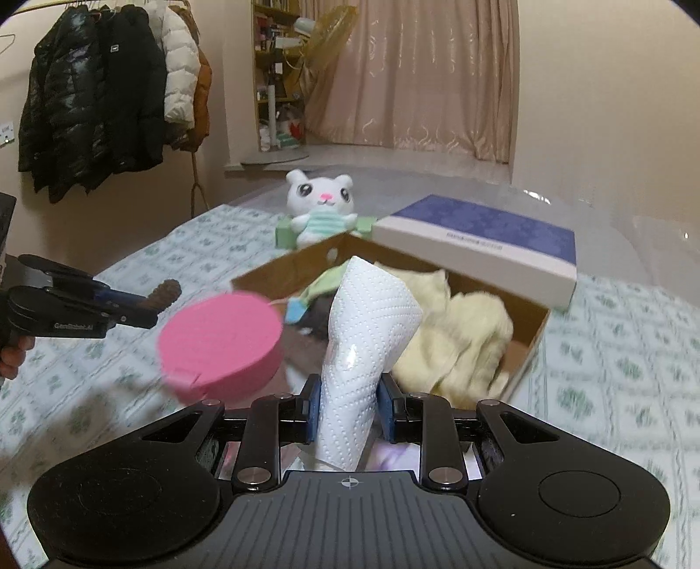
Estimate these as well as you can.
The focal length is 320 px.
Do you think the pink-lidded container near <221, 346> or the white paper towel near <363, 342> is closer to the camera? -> white paper towel
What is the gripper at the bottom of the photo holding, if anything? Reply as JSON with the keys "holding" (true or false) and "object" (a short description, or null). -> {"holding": true, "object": "white textured sheet, like a paper towel"}
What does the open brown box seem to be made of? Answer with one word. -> Cardboard
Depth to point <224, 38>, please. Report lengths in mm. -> 1244
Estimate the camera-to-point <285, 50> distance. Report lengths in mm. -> 1359
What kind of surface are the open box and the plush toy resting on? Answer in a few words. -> A bed with a patterned, light-coloured cover
